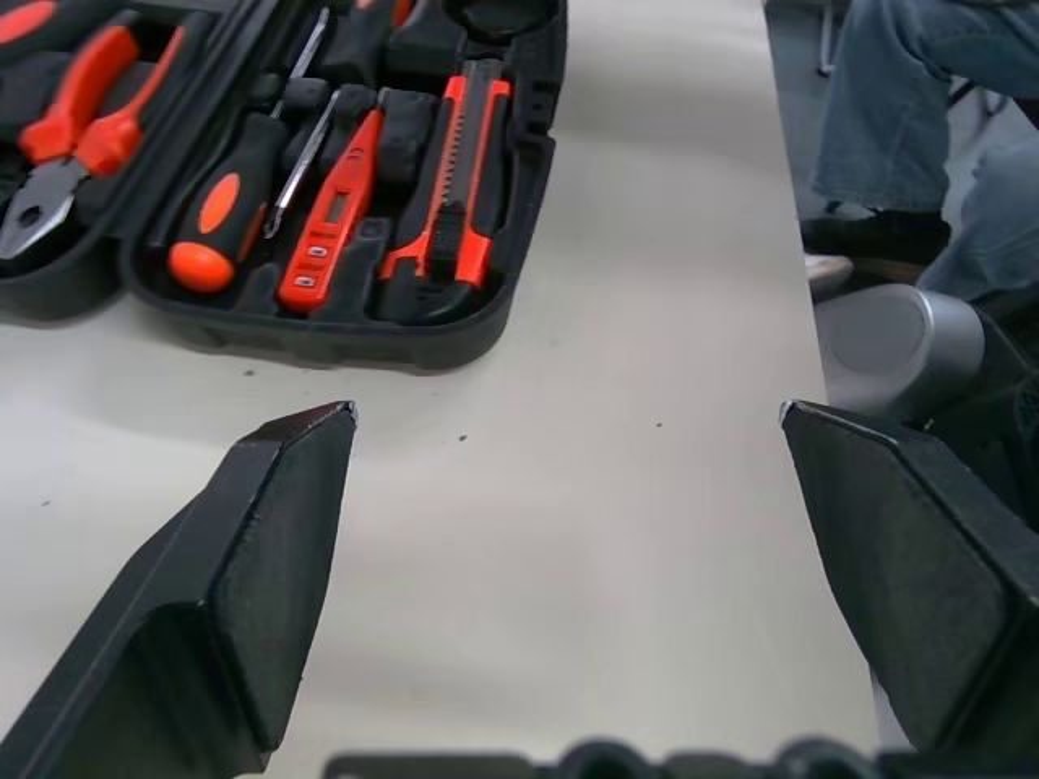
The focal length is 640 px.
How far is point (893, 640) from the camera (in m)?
0.074
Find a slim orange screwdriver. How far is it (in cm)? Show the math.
Position in the image: (333, 221)
Opposite edges: (316, 201), (359, 219)
Apparent span = √((359 - 316)² + (219 - 201)²) = 47 px
Physical span ≈ 1.8 cm
Depth = focal length × physical span / apparent span = 640 × 1.8 / 47 = 24.5 cm
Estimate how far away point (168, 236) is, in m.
0.227
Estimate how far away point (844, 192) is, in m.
1.066
